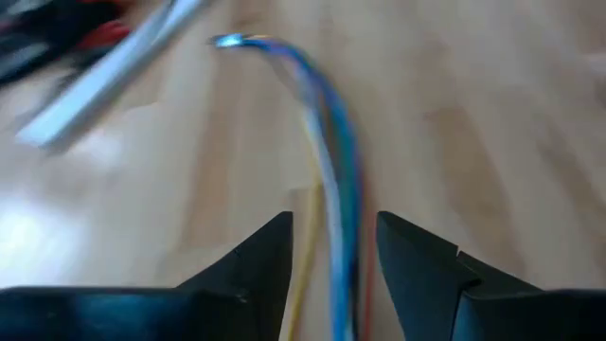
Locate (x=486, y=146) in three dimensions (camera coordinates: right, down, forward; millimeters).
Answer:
(119, -18, 200)

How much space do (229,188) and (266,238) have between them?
0.502ft

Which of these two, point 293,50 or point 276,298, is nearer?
point 276,298

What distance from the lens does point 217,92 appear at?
29.5 centimetres

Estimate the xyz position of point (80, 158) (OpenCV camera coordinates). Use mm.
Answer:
(-211, -14, 284)

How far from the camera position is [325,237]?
0.190 meters

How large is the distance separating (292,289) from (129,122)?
0.235 metres

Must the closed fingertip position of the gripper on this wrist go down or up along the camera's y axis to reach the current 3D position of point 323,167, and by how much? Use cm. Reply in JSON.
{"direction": "up", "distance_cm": 2.3}

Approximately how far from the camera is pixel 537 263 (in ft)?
0.514

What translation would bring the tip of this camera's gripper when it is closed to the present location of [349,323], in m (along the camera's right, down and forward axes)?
(0.014, 0.060, 0.052)

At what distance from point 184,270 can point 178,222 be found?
3.8cm

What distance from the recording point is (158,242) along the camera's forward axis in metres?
0.214

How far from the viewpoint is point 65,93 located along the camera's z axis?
13.77 inches

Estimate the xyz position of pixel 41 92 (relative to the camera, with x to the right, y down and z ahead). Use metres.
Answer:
(-0.325, -0.099, 0.373)

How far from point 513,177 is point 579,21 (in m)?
0.162

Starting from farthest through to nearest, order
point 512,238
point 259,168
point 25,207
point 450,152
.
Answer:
point 25,207 → point 259,168 → point 450,152 → point 512,238

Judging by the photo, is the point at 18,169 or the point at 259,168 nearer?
the point at 259,168

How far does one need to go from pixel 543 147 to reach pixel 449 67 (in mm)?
94

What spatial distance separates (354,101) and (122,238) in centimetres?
20.5

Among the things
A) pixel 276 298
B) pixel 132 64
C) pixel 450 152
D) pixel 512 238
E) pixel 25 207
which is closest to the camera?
pixel 276 298

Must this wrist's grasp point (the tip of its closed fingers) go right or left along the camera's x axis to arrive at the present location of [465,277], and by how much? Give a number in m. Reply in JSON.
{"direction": "right", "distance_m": 0.022}

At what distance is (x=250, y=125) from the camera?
0.850 feet

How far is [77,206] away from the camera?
0.821ft

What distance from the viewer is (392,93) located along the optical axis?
24.3 cm

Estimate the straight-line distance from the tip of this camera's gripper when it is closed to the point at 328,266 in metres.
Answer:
0.080

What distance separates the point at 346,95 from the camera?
9.97 inches

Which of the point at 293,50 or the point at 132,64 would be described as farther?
the point at 132,64
